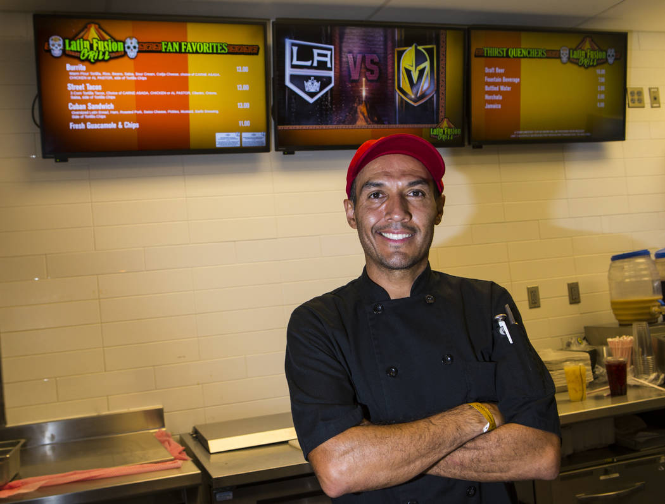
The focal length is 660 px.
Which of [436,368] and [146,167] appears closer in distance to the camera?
[436,368]

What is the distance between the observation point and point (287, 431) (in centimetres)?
267

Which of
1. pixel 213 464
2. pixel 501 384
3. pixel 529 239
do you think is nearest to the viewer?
pixel 501 384

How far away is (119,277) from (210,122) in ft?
2.58

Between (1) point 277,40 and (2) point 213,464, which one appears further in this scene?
(1) point 277,40

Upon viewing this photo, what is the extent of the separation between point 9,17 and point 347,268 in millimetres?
1854

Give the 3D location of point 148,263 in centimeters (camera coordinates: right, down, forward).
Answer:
(-82, 5, 294)

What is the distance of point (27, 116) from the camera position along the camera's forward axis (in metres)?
2.83

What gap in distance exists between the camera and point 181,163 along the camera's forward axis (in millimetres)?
3002

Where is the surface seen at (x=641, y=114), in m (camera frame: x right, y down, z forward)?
(1.75, -0.78, 3.74)

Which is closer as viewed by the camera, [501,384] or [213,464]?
[501,384]

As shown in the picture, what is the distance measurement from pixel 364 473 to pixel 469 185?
7.43ft

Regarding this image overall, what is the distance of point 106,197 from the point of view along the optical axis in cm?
290

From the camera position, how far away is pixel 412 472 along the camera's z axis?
1416 millimetres

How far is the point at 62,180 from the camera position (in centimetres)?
286

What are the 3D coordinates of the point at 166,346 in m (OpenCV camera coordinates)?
(-0.74, 0.42, 2.94)

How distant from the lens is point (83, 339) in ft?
9.35

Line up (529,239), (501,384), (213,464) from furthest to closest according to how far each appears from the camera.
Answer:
(529,239) > (213,464) > (501,384)

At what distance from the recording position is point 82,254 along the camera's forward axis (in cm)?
286

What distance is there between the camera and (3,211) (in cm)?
279

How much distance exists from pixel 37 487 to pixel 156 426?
26.9 inches

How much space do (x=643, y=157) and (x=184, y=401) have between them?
2.82m

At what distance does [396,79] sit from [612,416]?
177 cm
